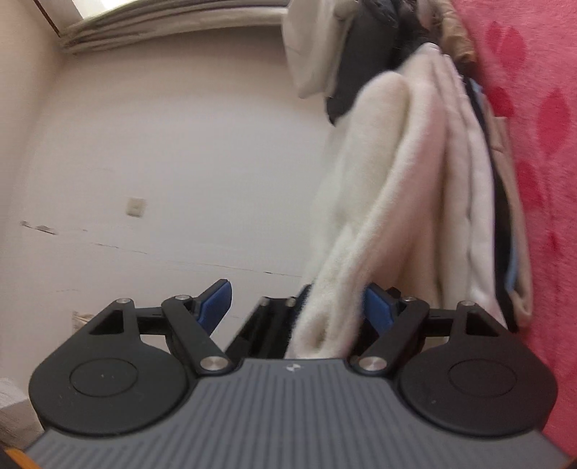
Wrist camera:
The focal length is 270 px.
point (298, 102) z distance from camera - 1206 mm
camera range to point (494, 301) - 119 mm
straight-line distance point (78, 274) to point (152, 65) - 1210 mm
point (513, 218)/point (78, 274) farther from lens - point (78, 274)
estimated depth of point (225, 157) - 1152 mm
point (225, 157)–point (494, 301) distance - 1165 mm
